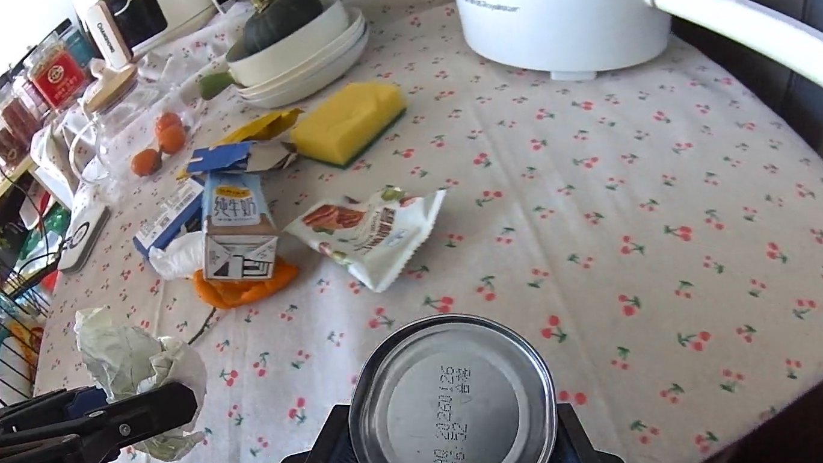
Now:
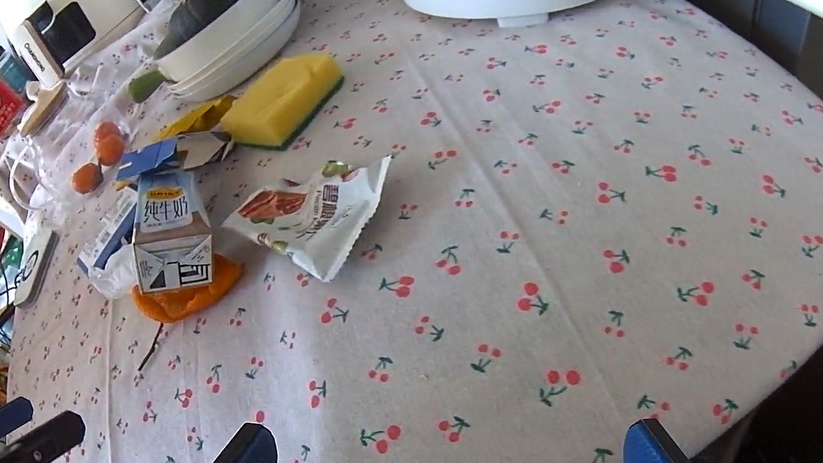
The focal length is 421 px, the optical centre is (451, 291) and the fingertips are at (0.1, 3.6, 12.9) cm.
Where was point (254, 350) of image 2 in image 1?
[302, 343]
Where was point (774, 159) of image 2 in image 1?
[782, 228]
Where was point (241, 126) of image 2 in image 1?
[309, 141]
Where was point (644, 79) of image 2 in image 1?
[675, 144]
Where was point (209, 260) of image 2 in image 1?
[272, 258]
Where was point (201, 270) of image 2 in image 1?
[263, 266]
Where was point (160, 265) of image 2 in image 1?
[226, 256]
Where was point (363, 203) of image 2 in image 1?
[415, 228]
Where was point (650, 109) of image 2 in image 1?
[676, 173]
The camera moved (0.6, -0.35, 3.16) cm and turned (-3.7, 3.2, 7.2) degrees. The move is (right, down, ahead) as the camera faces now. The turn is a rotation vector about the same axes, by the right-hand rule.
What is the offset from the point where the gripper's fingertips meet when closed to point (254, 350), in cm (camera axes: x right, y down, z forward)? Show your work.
Match in image 1: (302, 343)
Lens distortion: too large to triangulate
Estimated depth ≈ 20.4 cm
Right of the camera ≈ -10.4 cm
Down from the camera ≈ 3.1 cm
Offset = (right, down, depth) − fingertips = (-10.4, 3.1, 20.4) − (0.1, 3.6, 12.9) = (-10.5, -0.5, 7.5) cm
Between the fingers? no
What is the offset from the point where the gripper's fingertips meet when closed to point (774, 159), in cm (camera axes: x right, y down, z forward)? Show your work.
Match in image 1: (782, 228)
Lens distortion: noticeable, but triangulation still works here
Corrected for the turn = (782, 228) rotated by (3.7, -3.2, -7.2) degrees = (738, 164)
Disparity in x = 738 − 774 = -36 px
Pixels from centre = 738 − 451 = 287 px
Depth = (focal length × move right − pixels from centre × move ahead) ÷ disparity = (421 × 0.6 − 287 × 3.16) ÷ (-36) = (252.6 − 906.92) ÷ (-36) = -654.32 ÷ (-36) = 18.2 cm
Right of the camera ≈ 18.7 cm
Down from the camera ≈ -7.6 cm
Offset = (right, down, depth) − fingertips = (18.7, -7.6, 18.2) − (0.1, 3.6, 12.9) = (18.6, -11.2, 5.3) cm
Between the fingers? no
